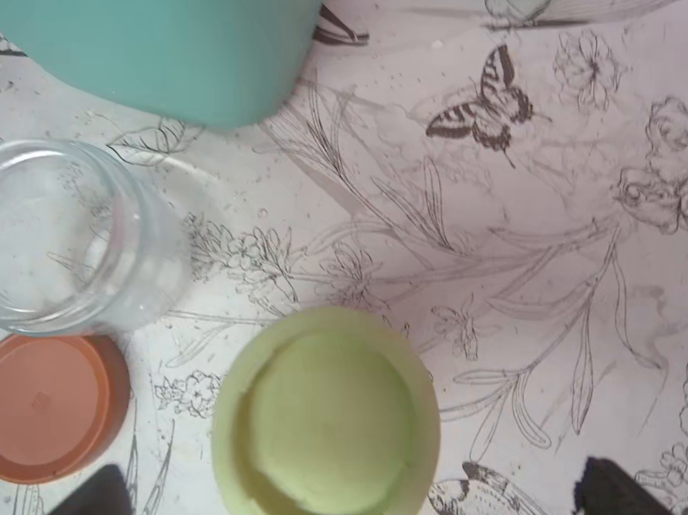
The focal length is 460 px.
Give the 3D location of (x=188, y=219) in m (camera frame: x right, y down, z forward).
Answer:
(-0.103, -0.024, 0.309)

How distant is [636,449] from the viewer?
30.1 cm

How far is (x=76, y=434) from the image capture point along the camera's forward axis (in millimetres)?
270

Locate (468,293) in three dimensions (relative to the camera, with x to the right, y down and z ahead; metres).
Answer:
(0.083, 0.021, 0.310)

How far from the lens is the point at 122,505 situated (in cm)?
9.8

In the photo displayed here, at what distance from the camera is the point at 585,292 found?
31.4cm

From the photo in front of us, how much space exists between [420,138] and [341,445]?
0.218 meters

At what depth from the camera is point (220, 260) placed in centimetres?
30.6

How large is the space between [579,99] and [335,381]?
286mm

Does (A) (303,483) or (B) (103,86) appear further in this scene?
(B) (103,86)

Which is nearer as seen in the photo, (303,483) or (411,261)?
(303,483)

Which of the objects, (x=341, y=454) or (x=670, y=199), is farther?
(x=670, y=199)

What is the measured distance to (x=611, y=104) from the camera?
33.5 cm

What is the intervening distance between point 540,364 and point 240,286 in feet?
0.660

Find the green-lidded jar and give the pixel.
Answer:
[325, 437]

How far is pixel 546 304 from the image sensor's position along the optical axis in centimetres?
31.1

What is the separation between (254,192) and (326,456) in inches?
7.46

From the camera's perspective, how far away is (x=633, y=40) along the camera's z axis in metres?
0.343
